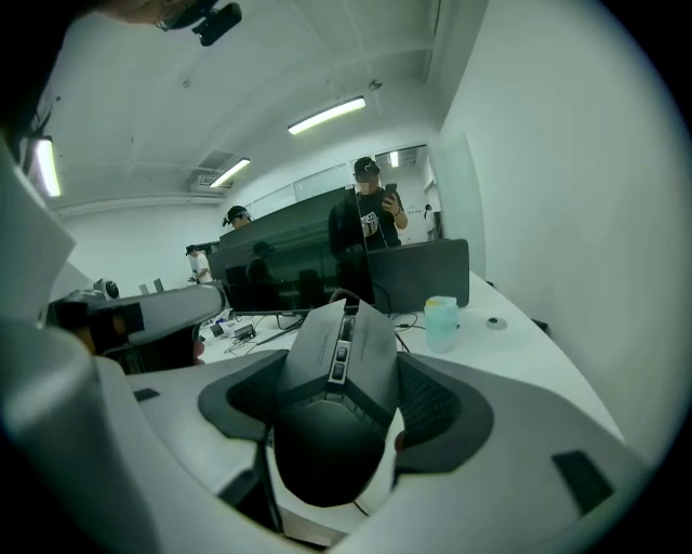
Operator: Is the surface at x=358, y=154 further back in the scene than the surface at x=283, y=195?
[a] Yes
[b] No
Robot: [b]
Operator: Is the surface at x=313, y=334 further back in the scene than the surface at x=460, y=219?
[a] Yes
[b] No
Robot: [b]
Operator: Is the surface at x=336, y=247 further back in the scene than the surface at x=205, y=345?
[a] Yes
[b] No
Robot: [b]
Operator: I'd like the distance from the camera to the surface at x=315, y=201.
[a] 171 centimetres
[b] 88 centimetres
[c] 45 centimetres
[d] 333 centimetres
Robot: [c]
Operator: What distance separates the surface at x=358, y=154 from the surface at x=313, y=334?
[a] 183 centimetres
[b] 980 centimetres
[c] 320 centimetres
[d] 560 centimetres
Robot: [c]
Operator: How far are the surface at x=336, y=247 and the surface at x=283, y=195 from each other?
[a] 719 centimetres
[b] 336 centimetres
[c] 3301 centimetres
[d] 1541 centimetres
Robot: [b]
